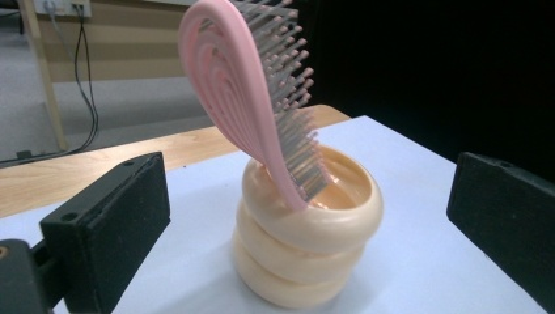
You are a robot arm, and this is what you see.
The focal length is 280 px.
Query: Need the closer of the point at (x=172, y=145) and the point at (x=169, y=134) to the camera. Reply in plain English.
Result: The point at (x=172, y=145), by the look of it.
Query: Depth of the point at (x=477, y=127) from the viewer? (in millimeters) Reply in plain English.
Result: Roughly 1005 millimetres.
Query: What's the distance from my viewpoint to the point at (x=202, y=155)? (in millimeters) Reply in plain English.
Result: Depth: 388 millimetres.
